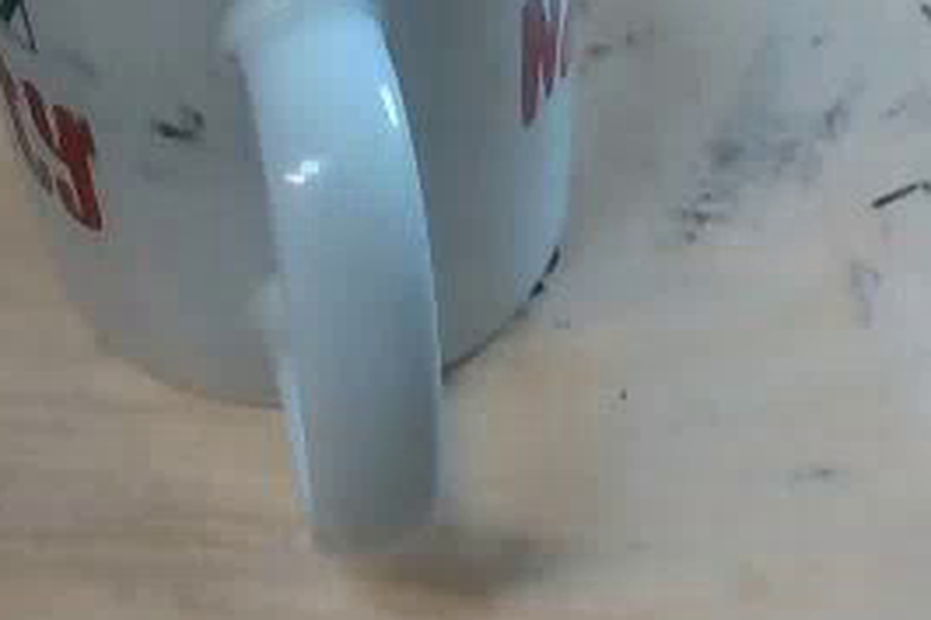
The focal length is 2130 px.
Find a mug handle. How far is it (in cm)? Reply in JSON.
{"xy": [355, 281], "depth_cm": 23.2}
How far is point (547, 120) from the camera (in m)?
0.292
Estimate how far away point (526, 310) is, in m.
0.317
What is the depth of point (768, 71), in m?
0.340
